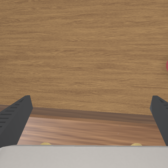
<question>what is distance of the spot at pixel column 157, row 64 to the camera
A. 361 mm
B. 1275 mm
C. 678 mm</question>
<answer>C</answer>
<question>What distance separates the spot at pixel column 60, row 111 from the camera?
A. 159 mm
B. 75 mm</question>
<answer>A</answer>
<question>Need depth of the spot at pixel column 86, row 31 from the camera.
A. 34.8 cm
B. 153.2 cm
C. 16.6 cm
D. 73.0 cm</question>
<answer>D</answer>
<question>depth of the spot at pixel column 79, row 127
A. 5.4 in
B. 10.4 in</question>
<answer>A</answer>
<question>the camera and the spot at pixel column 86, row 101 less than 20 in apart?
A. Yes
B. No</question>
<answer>B</answer>
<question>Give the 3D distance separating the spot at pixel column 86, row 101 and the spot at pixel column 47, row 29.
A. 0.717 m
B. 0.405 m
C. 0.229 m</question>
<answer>B</answer>
